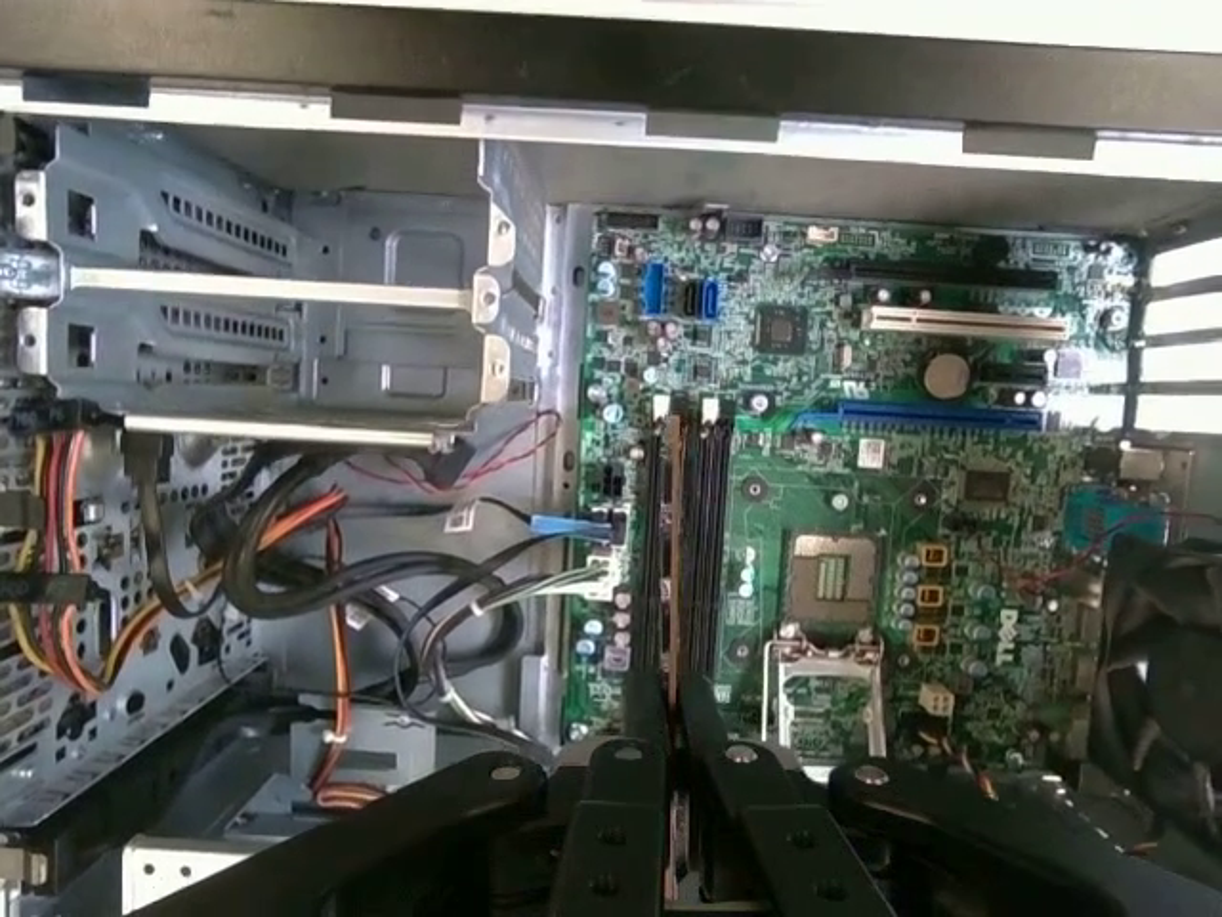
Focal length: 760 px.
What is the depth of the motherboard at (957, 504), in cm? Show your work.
Physical span ≈ 24.1 cm
Endpoints: (581, 481), (1162, 517)
Span in the image = √((1162 − 581)² + (517 − 481)²) = 582 px
Depth = focal length × physical span / span in the image = 760 × 24.1 / 582 = 31.5 cm
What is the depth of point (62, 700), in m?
0.233
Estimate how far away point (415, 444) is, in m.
0.209
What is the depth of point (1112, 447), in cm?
32.8
